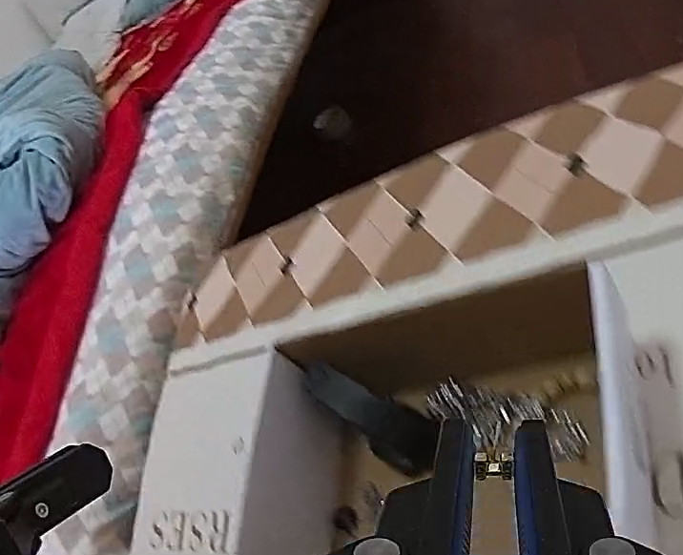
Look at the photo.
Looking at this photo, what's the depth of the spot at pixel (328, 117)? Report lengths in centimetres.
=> 150.7 cm.
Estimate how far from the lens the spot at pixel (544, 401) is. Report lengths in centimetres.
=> 27.5 cm.
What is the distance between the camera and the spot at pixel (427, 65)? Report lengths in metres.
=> 1.472 m.
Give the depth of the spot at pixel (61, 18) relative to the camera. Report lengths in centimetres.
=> 220.6 cm.
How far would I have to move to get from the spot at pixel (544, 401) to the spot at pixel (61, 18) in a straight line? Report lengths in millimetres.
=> 2649 mm.
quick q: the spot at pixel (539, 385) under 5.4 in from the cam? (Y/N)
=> N.
